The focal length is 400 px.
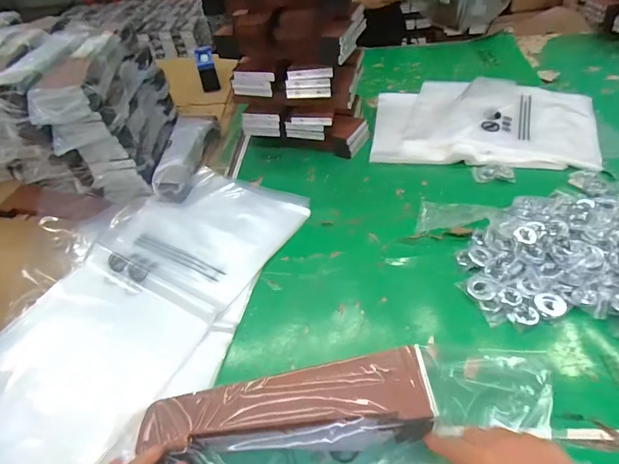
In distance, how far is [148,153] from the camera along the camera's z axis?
730 mm

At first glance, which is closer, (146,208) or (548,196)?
(548,196)

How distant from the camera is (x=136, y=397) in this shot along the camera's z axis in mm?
485

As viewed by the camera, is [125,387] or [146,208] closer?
[125,387]

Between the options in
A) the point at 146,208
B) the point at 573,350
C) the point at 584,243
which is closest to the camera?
the point at 573,350

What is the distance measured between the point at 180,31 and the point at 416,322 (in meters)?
2.040

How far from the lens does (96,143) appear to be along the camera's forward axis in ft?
2.098

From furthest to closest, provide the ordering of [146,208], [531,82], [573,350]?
[531,82], [146,208], [573,350]

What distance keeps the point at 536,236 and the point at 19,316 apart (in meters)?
0.736

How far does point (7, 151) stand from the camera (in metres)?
0.655

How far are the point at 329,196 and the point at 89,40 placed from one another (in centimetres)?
46.6

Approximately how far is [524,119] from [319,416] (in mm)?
664

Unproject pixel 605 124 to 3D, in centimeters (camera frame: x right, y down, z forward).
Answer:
(55.1, -20.1, 74.8)

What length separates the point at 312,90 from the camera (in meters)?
0.698

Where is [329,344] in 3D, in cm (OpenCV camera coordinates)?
(2.6, 14.4, 51.2)

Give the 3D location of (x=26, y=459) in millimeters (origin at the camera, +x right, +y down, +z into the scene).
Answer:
(-312, 250, 441)

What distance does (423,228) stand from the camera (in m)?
0.622

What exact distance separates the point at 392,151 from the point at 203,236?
388 mm

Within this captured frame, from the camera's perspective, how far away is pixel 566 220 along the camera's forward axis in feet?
1.843

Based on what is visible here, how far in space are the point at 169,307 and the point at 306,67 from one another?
17.51 inches

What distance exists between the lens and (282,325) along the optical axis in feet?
1.761

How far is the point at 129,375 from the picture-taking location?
509 millimetres

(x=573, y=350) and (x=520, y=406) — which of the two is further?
(x=573, y=350)
